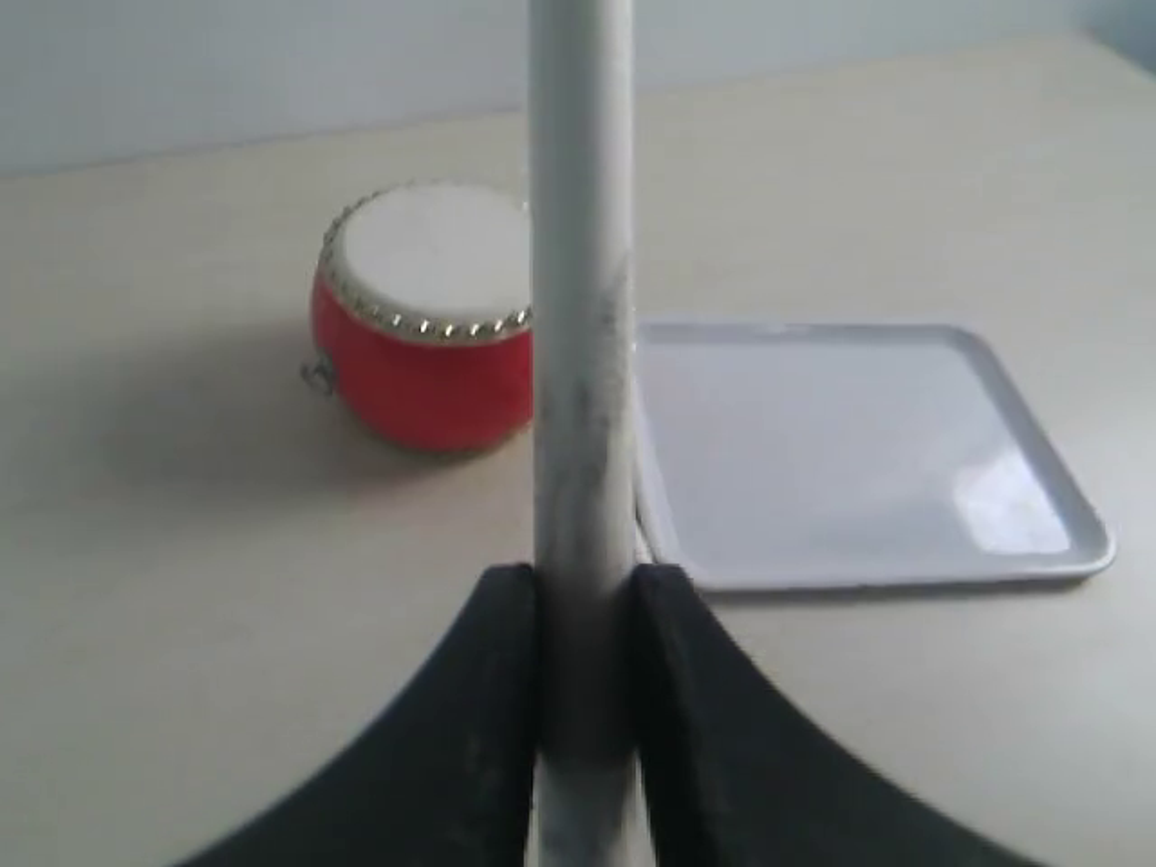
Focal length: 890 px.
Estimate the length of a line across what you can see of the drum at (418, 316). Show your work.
True span ≈ 13.6 cm
Edges: (418, 185), (418, 448)
Span in the image = 448 - 185 = 263 px
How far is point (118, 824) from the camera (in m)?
0.344
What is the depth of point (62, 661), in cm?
38.3
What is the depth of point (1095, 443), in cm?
53.9
